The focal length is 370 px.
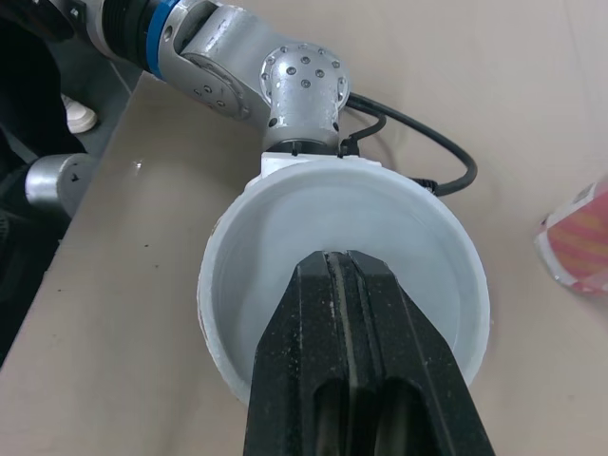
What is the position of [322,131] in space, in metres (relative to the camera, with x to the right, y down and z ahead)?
(0.009, -0.052, 0.199)

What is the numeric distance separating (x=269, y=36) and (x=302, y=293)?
19.3 centimetres

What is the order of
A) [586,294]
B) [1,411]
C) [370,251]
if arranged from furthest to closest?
[586,294]
[1,411]
[370,251]

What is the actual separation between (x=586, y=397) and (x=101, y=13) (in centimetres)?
36.3

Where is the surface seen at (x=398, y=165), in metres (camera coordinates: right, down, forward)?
(0.066, -0.044, 0.264)

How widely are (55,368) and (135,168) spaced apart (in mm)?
129

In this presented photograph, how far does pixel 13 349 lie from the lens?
19.8 cm

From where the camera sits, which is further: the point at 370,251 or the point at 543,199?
the point at 543,199

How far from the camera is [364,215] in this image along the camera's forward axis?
10.5 cm

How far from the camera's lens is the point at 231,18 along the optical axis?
213 millimetres

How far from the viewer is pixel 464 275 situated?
0.313ft

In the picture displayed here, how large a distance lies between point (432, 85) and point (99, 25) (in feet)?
0.79

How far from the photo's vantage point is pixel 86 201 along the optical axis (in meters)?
0.24

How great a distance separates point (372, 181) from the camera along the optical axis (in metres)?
0.10

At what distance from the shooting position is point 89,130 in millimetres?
972

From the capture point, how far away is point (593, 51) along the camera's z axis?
33.9cm

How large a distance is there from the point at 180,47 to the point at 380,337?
0.21m

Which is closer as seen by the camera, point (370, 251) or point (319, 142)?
point (370, 251)

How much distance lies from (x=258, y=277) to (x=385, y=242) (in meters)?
0.04

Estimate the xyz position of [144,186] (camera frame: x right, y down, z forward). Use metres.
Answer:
(-0.107, -0.027, 0.246)

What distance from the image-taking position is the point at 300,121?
0.20 m

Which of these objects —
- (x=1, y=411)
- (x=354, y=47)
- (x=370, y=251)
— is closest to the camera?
(x=370, y=251)

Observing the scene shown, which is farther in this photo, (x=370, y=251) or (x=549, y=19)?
(x=549, y=19)
